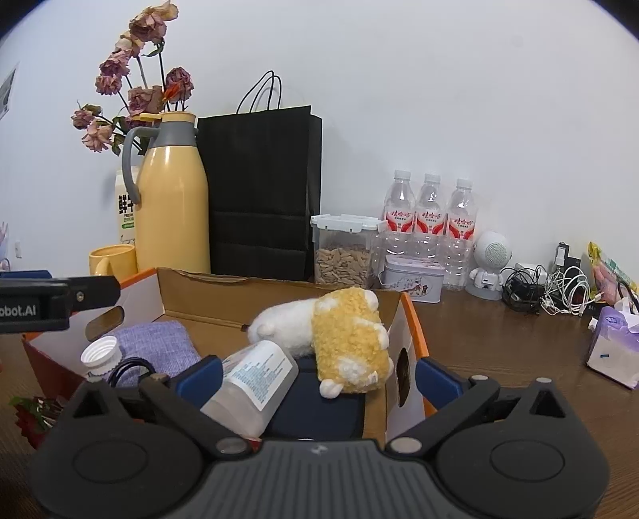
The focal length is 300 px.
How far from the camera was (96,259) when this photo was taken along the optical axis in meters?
0.392

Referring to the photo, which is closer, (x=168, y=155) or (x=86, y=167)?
(x=168, y=155)

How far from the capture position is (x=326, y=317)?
0.761 ft

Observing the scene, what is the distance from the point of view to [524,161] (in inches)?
18.91

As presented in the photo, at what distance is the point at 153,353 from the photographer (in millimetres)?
230

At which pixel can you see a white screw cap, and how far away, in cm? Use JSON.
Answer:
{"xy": [101, 351], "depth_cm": 20.0}

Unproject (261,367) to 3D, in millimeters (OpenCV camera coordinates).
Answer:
(-39, 52, 188)

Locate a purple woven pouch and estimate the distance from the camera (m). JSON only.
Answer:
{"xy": [154, 345], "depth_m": 0.239}

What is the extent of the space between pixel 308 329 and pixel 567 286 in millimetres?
550

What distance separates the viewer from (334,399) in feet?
0.663

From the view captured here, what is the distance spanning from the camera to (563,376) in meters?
0.266

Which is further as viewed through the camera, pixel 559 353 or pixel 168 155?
pixel 168 155

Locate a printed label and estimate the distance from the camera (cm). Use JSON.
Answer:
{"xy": [256, 385], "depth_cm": 17.5}

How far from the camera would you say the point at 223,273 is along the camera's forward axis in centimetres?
57.0

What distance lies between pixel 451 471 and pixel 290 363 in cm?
17.6

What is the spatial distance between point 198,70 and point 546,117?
82.7 centimetres

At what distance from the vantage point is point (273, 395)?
18.4 cm

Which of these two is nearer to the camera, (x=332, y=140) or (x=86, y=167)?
(x=332, y=140)

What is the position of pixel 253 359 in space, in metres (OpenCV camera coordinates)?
(-0.045, 0.047, 0.191)

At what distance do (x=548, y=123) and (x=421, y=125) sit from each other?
31.4 cm

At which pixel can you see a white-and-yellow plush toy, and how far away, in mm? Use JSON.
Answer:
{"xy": [344, 339], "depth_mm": 203}
